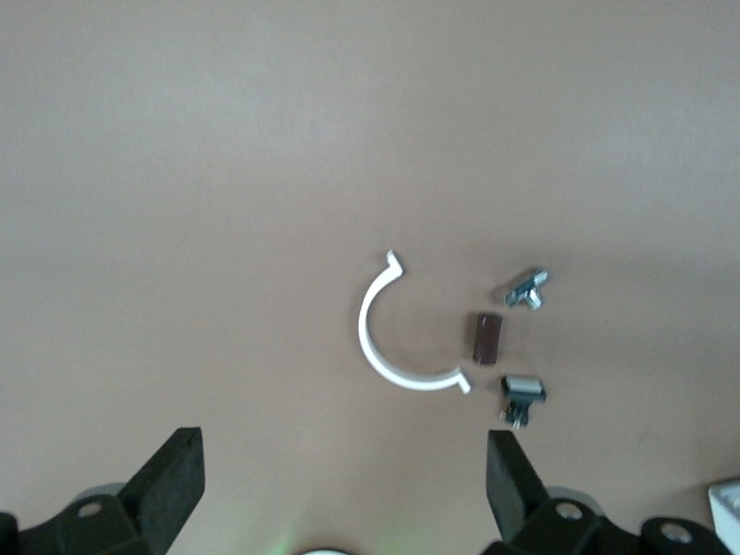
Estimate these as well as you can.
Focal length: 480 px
distance camera to the surface at 467,178: 56.8 cm.
sensor-to-surface at 533,411 distance: 62.7 cm.
viewer distance to the surface at 640,541: 9.9 cm.
